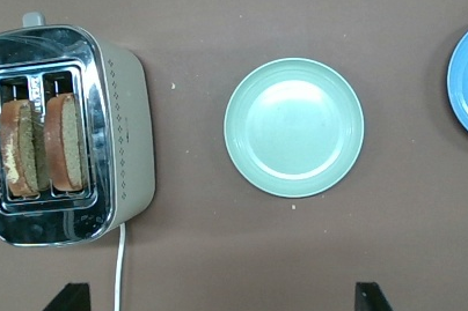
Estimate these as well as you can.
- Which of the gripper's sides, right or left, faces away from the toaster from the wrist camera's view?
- right
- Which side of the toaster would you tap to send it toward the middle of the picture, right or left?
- left
